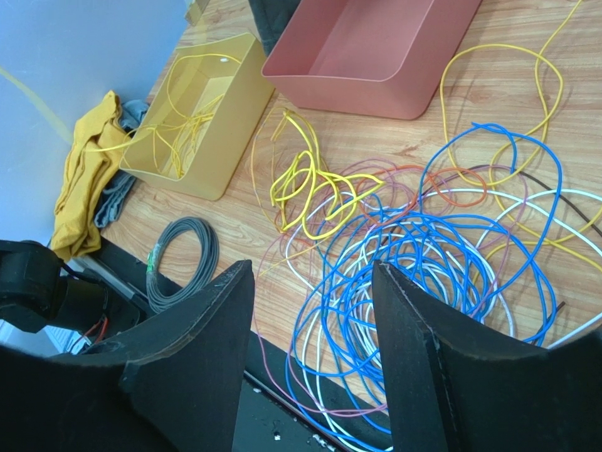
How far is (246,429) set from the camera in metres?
0.343

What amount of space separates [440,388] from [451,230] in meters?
0.247

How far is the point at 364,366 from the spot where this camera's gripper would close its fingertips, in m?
0.177

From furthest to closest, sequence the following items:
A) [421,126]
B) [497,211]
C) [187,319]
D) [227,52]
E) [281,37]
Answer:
[227,52], [281,37], [421,126], [497,211], [187,319]

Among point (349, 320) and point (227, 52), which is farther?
point (227, 52)

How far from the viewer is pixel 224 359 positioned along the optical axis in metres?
0.106

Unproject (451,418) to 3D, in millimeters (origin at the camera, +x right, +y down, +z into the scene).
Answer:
(24, 30, 62)

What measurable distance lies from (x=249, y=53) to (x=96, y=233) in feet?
1.278

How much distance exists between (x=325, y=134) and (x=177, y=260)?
0.784ft

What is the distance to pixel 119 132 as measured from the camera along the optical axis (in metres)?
0.615

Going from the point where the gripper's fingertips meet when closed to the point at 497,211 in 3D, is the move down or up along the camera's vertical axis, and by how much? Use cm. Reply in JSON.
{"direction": "up", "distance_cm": 2.7}

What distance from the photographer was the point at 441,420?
67 millimetres

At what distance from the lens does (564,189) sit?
0.264 meters

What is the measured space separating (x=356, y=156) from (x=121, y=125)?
41.5 centimetres

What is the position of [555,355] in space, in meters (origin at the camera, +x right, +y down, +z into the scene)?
(0.026, 0.013, 0.039)

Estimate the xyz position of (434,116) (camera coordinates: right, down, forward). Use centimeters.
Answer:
(11.9, -9.7, 35.5)

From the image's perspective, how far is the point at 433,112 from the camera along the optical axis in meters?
0.357

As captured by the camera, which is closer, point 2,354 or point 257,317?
point 2,354

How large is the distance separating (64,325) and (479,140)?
1.660 ft

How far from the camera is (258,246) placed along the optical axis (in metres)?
0.426

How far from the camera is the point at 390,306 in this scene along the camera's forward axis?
10.9 cm

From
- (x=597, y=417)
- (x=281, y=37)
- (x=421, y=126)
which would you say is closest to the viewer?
(x=597, y=417)

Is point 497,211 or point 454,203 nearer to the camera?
point 497,211

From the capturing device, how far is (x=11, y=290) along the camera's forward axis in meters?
0.428

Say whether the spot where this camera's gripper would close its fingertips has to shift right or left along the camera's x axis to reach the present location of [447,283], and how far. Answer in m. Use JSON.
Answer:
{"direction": "right", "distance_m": 0.102}

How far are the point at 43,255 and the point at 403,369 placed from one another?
494 mm

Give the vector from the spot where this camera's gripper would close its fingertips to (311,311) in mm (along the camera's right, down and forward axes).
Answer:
(6, 57, 201)
